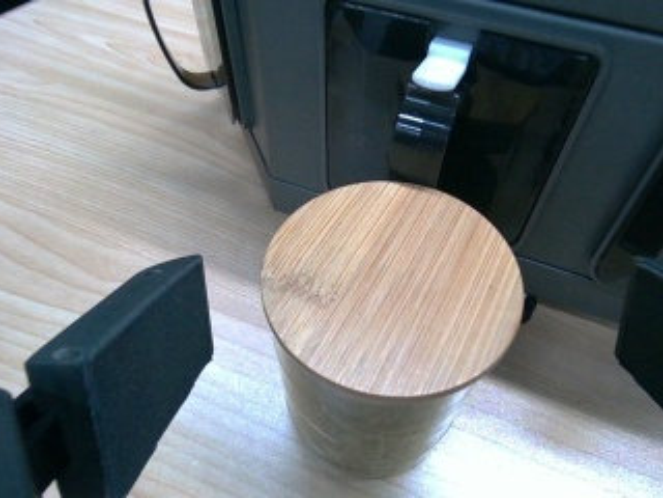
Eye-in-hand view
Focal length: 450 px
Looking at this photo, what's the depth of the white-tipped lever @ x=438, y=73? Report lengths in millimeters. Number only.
124
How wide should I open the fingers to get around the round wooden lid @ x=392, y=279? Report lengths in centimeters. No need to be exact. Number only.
7
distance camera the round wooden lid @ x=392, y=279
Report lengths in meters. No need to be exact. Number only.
0.12
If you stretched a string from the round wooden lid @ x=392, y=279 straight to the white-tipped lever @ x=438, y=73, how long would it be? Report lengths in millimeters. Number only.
58
